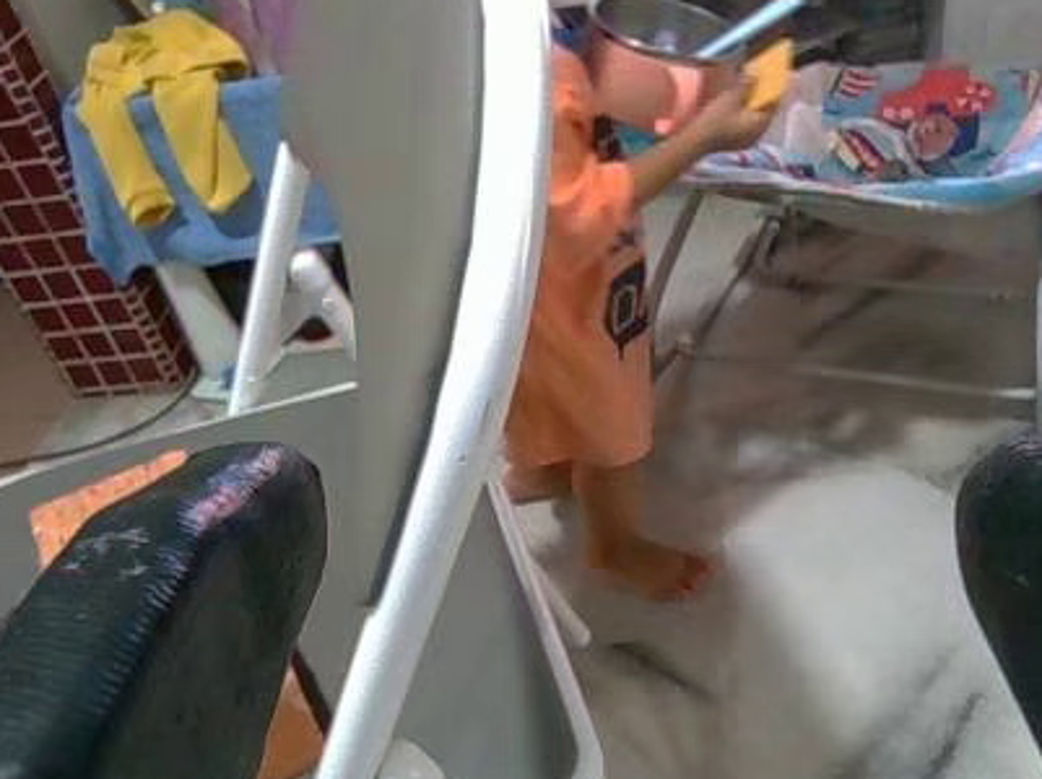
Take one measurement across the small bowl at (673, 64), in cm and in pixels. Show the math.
Physical span ≈ 11.4 cm
Edge pixels: (591, 64), (739, 64)
Span in pixels = 739 - 591 = 148 px
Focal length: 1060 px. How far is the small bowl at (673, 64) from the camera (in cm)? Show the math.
Distance from the camera = focal length * physical span / span in pixels = 1060 * 11.4 / 148 = 81.6 cm
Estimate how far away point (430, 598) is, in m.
0.35
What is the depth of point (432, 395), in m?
0.33
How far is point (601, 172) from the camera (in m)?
0.78
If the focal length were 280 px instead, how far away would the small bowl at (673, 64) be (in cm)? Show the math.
Distance from the camera = focal length * physical span / span in pixels = 280 * 11.4 / 148 = 21.6 cm
